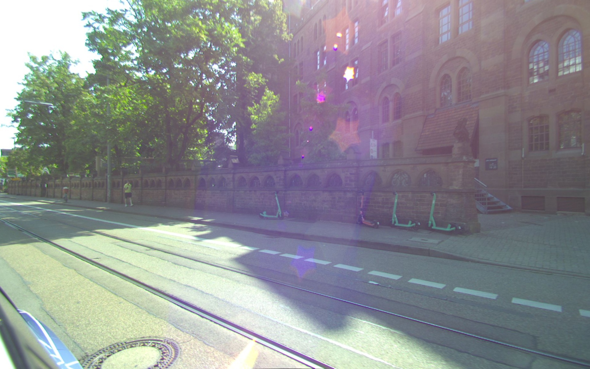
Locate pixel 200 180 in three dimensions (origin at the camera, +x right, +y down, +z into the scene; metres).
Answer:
(-5.22, -0.20, 17.83)

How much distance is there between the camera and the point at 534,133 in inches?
576

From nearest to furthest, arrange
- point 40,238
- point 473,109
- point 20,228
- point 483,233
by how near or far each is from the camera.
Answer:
1. point 483,233
2. point 40,238
3. point 20,228
4. point 473,109

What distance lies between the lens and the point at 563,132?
46.1 ft

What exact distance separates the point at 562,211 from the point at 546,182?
1375 mm

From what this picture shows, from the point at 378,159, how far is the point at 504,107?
8051 millimetres

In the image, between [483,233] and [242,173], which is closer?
[483,233]

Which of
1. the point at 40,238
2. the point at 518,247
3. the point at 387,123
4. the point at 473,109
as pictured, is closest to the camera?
the point at 518,247

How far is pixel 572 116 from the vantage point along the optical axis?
14.4 meters

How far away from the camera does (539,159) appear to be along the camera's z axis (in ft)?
46.9

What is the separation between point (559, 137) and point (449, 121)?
17.3ft

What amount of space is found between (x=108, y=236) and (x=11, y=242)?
227cm

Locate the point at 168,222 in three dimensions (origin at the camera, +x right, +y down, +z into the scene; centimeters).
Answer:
(-558, 172, 1404)

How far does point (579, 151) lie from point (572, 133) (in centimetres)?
159

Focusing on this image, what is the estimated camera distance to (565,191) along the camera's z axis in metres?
13.3

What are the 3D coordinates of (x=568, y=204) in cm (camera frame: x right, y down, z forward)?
(1206, 90, 1328)

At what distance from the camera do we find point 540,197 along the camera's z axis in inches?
561

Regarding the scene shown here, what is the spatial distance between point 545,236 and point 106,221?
16.6 meters

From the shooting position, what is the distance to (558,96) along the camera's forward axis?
13673 mm

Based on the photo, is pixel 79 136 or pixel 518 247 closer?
pixel 518 247

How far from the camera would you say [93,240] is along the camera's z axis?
8774mm

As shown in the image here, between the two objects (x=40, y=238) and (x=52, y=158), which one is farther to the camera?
(x=52, y=158)

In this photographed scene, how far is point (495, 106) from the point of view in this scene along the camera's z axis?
15.7 meters
